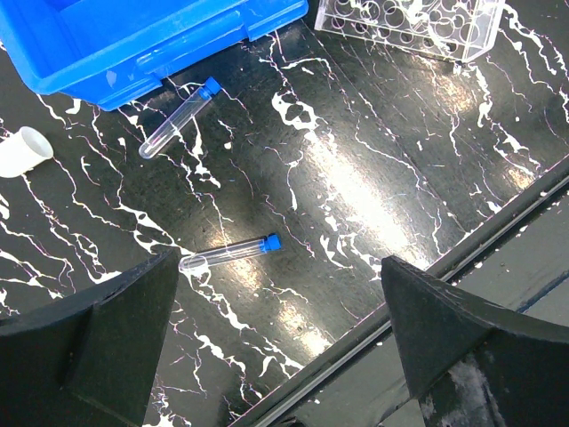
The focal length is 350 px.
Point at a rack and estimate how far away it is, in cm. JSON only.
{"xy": [409, 22], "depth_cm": 28.3}
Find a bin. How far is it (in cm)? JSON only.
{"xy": [133, 44], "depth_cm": 20.4}
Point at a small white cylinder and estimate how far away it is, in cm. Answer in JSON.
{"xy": [22, 150], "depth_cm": 27.1}
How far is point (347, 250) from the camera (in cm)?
30.6
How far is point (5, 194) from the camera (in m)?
0.298
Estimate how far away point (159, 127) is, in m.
0.291
